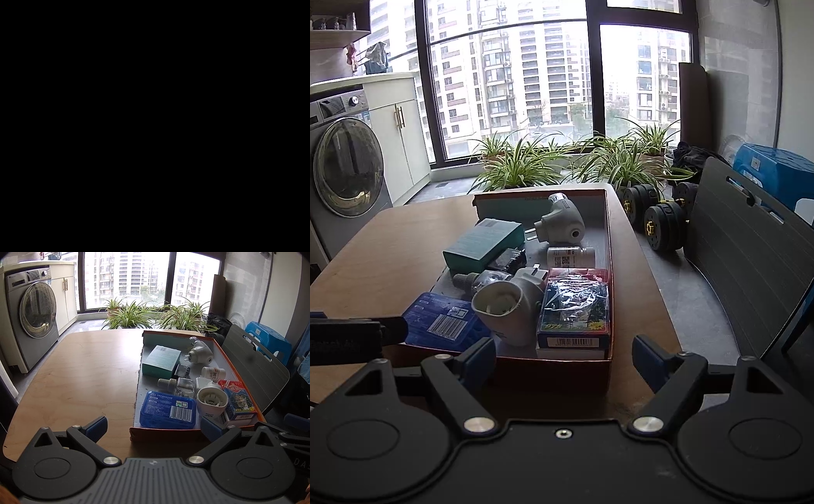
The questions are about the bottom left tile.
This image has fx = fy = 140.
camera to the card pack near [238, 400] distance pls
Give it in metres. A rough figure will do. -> 0.23 metres.
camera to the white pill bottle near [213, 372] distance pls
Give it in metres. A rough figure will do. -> 0.31 metres.
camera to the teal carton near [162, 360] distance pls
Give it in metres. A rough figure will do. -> 0.33 metres.
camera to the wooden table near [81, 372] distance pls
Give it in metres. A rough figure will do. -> 0.33 metres.
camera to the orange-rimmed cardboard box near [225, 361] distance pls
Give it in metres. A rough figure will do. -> 0.35 metres.
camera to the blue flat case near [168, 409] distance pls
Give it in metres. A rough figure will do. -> 0.22 metres.
